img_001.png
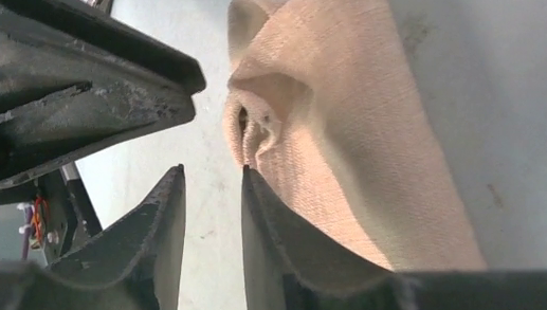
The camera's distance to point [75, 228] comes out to 40.3 cm.
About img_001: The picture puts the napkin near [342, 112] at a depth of 14.8 cm.
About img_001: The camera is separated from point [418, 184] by 14.0 cm.
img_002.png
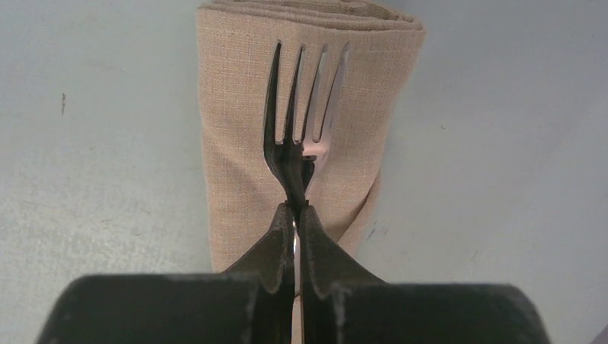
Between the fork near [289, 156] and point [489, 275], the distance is 21.1 cm.
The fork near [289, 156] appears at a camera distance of 14.4 cm.
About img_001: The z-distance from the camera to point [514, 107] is 13.6 cm.
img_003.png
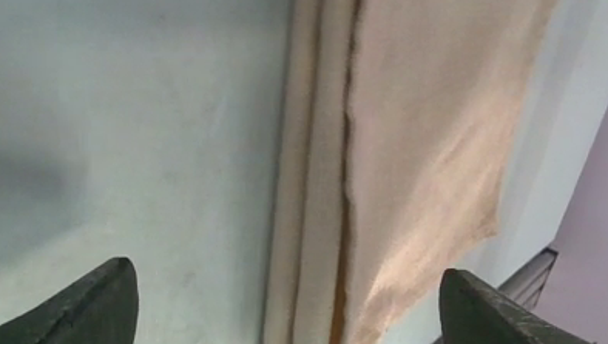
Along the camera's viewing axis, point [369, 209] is 28.2 cm out.
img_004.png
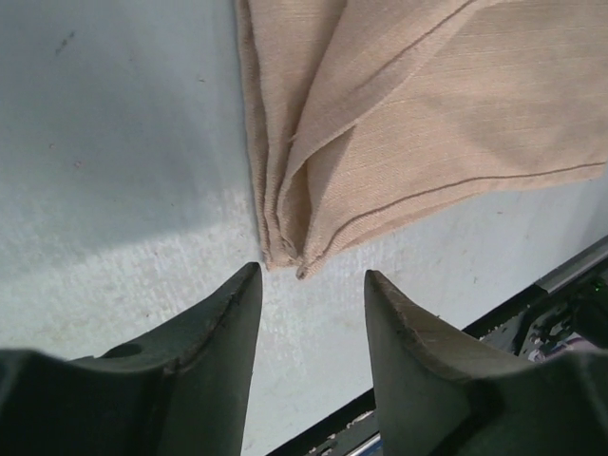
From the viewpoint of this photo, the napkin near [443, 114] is 19.6 cm away.
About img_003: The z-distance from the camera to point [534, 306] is 83.5 cm.
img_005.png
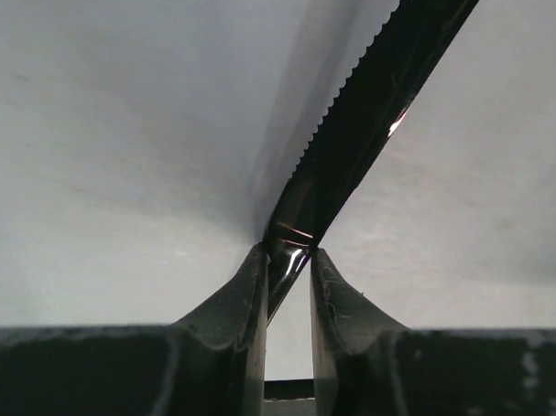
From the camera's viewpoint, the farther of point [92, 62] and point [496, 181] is point [496, 181].
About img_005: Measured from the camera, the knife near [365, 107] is 11.6 cm away.
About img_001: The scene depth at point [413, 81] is 14.6 cm.
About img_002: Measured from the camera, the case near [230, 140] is 15.8 cm away.
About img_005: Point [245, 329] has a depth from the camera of 7.3 cm.
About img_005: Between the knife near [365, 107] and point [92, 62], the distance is 7.4 cm.
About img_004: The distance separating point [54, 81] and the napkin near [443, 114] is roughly 16.0 cm.
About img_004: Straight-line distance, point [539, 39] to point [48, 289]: 24.4 cm.
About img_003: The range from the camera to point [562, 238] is 82.1 cm.
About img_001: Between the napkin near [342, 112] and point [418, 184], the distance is 3.1 cm.
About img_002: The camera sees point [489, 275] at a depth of 26.0 cm.
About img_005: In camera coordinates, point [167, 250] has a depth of 15.1 cm.
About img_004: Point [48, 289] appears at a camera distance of 14.0 cm.
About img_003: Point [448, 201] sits 38.5 cm from the camera.
